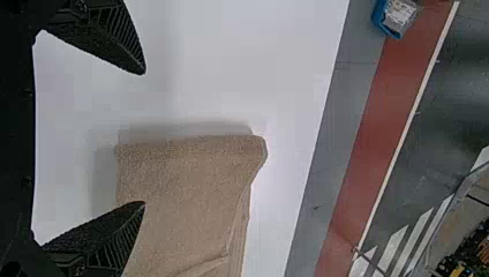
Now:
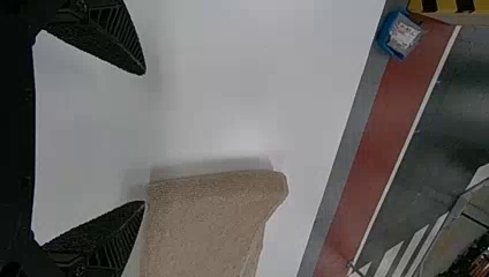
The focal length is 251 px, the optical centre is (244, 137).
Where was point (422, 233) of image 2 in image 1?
[427, 216]
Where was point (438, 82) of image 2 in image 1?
[438, 61]
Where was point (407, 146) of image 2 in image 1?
[408, 128]
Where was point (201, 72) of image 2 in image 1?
[164, 26]
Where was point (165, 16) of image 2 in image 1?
out of view
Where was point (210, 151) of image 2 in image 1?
[183, 113]
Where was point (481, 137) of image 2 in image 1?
[485, 117]
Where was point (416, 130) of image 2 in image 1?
[417, 112]
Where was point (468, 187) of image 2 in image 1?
[473, 169]
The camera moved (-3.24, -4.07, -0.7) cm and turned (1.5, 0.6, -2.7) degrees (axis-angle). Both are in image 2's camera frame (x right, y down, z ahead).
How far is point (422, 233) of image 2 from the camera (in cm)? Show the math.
In image 1: (427, 216)
Lens distortion: small
With the camera's turn undone = (427, 216) rotated by (-1.5, -0.6, 2.7) degrees = (421, 231)
Shift in y = 231 - 233 = -2 px, too small to triangulate
Estimated depth ≈ 478.1 cm
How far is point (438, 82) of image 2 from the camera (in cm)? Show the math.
In image 1: (438, 61)
Lens distortion: small
With the camera's turn undone = (438, 61) rotated by (-1.5, -0.6, 2.7) degrees = (436, 78)
Shift in y = 78 - 82 = -4 px, too small to triangulate
Estimated depth ≈ 240.9 cm
